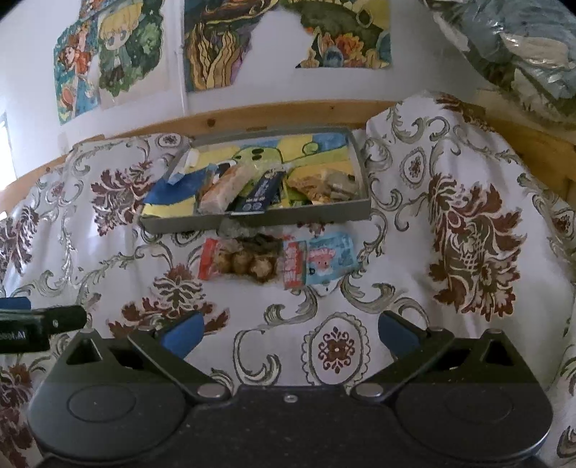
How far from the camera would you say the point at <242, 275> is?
Roughly 13.5 inches.

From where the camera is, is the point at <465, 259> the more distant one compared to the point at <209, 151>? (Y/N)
N.

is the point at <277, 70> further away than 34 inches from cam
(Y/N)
N.

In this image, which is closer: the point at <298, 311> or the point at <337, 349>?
The point at <337, 349>.

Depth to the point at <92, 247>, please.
Roughly 14.3 inches.

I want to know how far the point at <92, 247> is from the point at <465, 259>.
Roughly 20.7 inches.

